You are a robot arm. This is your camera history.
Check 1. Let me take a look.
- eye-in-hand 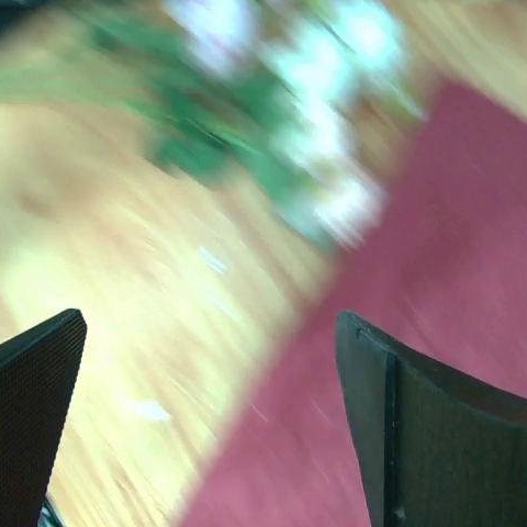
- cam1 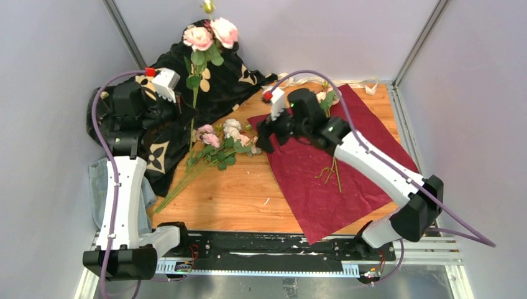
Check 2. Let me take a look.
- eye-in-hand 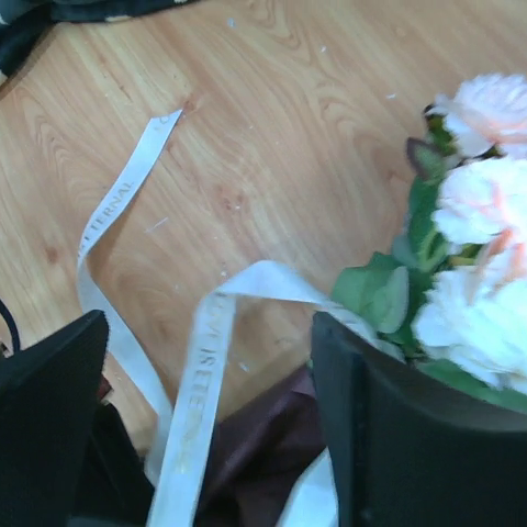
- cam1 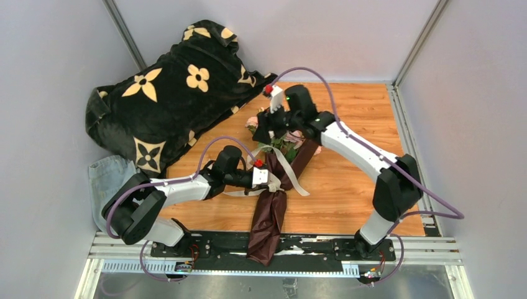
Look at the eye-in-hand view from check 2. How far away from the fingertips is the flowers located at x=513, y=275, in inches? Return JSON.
{"answer_in": 5.6}
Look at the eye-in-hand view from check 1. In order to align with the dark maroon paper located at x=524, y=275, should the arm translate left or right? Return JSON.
{"answer": "right"}
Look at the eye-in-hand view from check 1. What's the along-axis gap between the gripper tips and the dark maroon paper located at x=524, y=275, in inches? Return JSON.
{"answer_in": 4.7}
